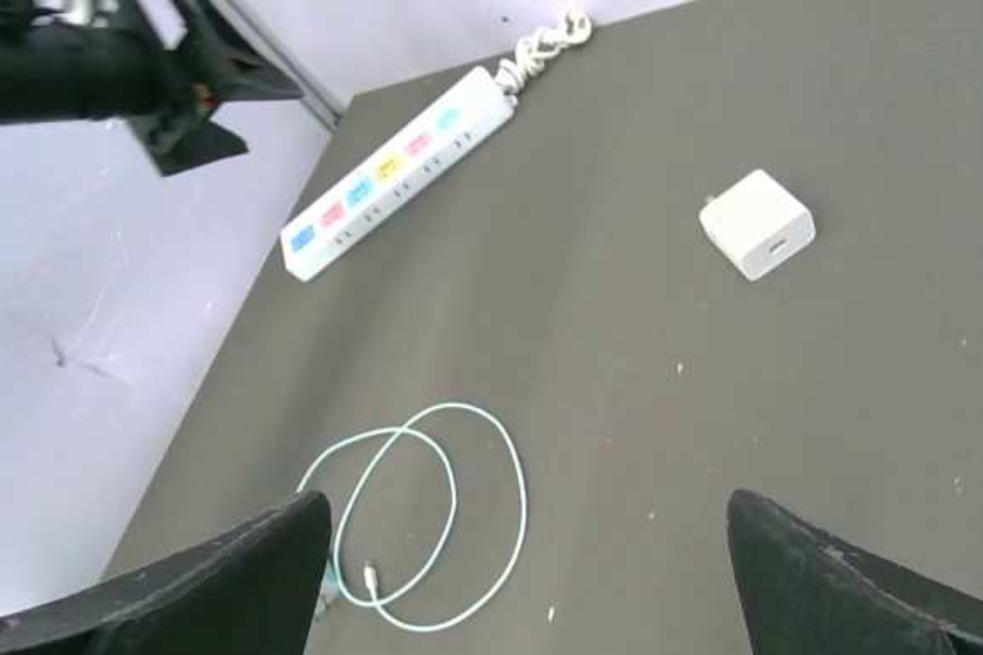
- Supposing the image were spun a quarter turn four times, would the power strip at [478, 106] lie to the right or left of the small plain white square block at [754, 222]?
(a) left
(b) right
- a
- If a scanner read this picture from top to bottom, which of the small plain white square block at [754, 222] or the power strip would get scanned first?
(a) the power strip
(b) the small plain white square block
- a
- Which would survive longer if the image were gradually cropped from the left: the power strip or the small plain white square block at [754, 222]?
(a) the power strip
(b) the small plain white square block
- b
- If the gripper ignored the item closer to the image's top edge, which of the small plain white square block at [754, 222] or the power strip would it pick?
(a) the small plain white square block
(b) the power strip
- a
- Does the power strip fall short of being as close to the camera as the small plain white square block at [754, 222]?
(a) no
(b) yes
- b
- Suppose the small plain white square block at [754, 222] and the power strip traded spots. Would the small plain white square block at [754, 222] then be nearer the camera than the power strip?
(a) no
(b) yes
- a
